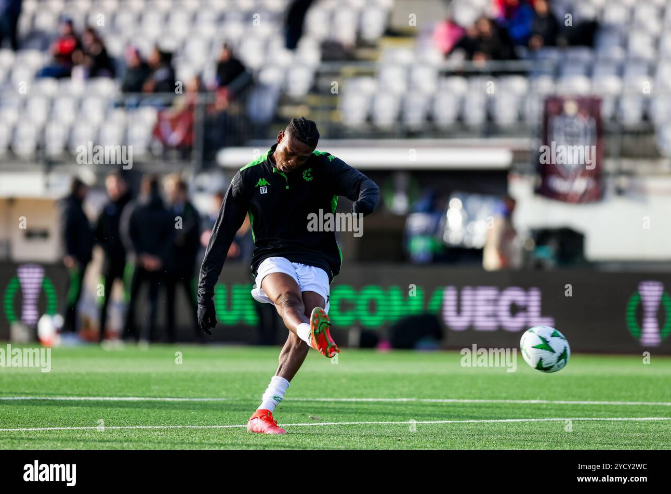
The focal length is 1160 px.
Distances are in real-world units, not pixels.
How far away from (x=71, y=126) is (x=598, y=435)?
1801 cm

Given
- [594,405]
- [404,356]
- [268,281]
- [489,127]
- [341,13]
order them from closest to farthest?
[268,281] → [594,405] → [404,356] → [489,127] → [341,13]

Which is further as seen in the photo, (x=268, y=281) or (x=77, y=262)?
(x=77, y=262)

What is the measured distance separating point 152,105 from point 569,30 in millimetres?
8479

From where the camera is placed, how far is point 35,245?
24.0m

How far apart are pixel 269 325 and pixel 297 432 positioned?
36.0ft

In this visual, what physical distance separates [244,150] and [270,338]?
14.8 ft

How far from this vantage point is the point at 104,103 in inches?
947

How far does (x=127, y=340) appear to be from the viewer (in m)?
18.8

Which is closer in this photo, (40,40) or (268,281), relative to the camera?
(268,281)

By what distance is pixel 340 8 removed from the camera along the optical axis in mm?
26144

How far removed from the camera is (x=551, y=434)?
25.7ft

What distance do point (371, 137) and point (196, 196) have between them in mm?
3524

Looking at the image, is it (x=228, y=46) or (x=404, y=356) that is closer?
(x=404, y=356)

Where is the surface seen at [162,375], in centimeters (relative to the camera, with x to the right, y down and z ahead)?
(-185, 138, 1247)

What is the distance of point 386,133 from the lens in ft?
73.2

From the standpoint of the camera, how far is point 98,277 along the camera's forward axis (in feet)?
70.4

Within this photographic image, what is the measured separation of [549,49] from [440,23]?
2.69 meters

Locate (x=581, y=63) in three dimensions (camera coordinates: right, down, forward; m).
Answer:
(4.82, -3.60, 22.82)

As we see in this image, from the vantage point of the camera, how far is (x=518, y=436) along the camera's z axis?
769 cm

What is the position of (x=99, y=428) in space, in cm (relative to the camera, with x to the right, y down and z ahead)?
(-155, 119, 761)

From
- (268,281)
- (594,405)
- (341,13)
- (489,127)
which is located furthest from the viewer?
(341,13)

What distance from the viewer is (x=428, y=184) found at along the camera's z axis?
21470 mm
